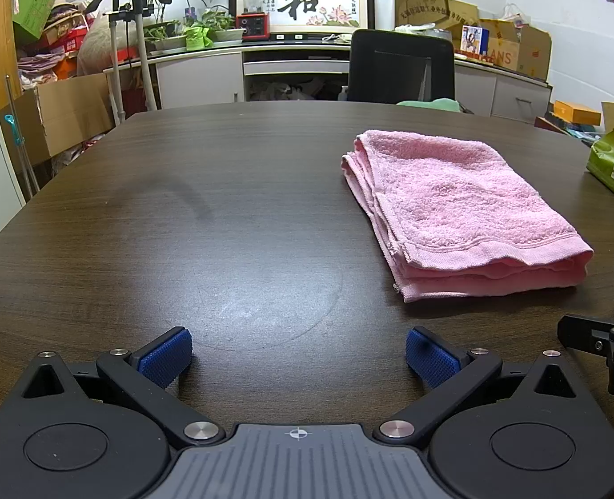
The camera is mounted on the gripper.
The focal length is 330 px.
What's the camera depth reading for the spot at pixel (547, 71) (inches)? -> 52.4
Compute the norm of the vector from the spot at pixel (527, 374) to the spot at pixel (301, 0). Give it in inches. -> 82.8
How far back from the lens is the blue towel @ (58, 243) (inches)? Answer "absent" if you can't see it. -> absent
